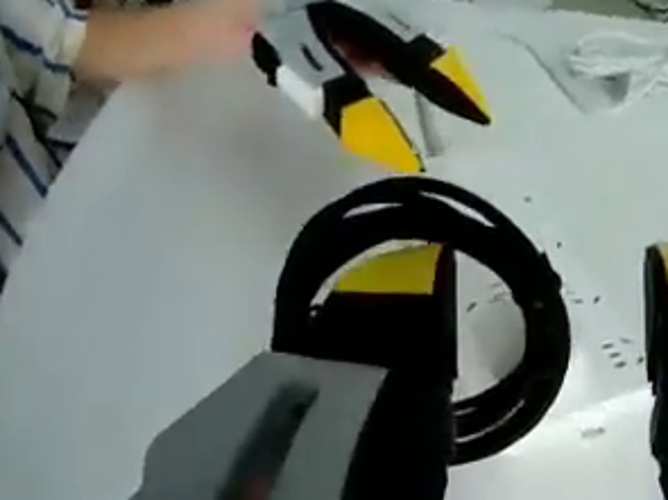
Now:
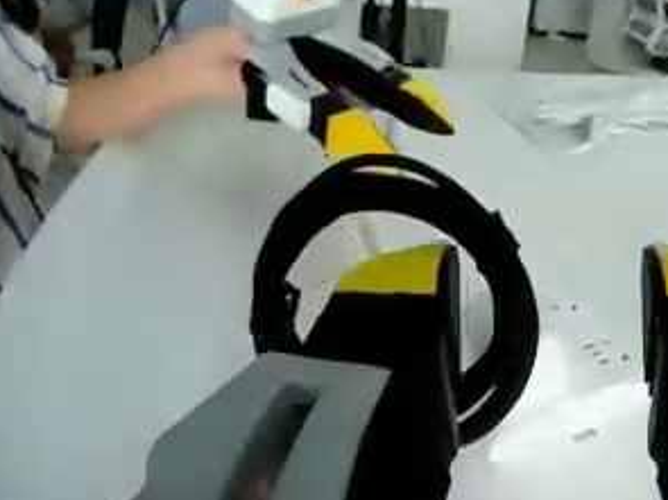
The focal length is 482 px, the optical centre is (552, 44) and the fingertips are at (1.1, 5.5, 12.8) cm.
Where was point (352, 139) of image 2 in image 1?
[369, 135]
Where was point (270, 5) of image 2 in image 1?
out of view
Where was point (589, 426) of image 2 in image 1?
[598, 424]
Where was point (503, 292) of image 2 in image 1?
[535, 313]
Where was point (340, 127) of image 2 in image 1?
[356, 120]
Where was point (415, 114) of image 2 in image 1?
[447, 96]
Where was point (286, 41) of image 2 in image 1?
[302, 9]
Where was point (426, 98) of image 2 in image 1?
[460, 79]
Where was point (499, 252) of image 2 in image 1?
[528, 270]
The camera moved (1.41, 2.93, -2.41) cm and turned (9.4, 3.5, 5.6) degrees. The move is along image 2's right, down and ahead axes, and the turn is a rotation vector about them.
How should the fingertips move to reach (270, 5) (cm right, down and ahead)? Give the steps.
Match in image 1: out of view, so can't triangulate
Depth by eye ~ 27.2 cm
Right of the camera ~ -18.2 cm
Down from the camera ~ -2.5 cm
Offset = (right, down, depth) - fingertips = (-18.2, -2.5, 27.2) - (1.1, 5.5, 12.8) = (-19.3, -8.0, 14.4) cm
Between the fingers? no
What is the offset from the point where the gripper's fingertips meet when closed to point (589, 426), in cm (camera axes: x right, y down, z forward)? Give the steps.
Match in image 1: (598, 424)
Lens distortion: too large to triangulate
Depth by eye ~ 17.7 cm
Right of the camera ~ 1.8 cm
Down from the camera ~ 18.4 cm
Offset = (right, down, depth) - fingertips = (1.8, 18.4, 17.7) - (1.1, 5.5, 12.8) = (0.7, 12.9, 4.9) cm
Between the fingers? no
